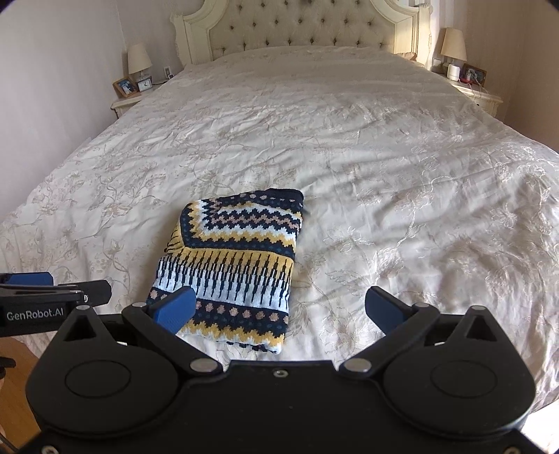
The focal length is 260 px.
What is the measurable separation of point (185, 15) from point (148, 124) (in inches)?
47.60

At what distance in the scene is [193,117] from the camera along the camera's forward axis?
0.863 meters

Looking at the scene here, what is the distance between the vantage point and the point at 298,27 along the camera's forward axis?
1.341m

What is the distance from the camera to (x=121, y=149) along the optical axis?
0.754 m

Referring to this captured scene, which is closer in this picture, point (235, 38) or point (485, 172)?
point (485, 172)

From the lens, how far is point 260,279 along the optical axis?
1.124 feet

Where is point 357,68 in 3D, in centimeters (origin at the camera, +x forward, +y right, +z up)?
(112.4, 38.9, 83.2)

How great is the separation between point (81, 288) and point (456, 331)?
0.191 m

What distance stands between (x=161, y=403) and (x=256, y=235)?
0.353 m

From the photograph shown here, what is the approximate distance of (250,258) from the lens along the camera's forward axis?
36.4cm

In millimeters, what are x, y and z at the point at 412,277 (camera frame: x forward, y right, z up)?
(352, 194, -72)

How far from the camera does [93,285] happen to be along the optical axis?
13.9 cm

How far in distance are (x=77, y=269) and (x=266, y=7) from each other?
1785mm

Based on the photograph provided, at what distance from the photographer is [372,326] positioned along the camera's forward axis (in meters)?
0.318

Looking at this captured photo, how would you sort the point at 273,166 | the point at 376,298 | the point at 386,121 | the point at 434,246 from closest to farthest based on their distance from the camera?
the point at 376,298 < the point at 434,246 < the point at 273,166 < the point at 386,121

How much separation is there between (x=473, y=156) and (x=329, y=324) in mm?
489

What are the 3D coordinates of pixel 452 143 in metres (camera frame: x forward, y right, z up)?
(0.602, 0.485, 0.247)

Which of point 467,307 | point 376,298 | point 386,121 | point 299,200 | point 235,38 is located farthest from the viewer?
point 235,38

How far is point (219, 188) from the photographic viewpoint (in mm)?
548

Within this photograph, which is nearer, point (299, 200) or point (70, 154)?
point (299, 200)

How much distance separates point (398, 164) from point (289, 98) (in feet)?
1.909

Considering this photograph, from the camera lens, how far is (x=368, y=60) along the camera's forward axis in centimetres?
118.6
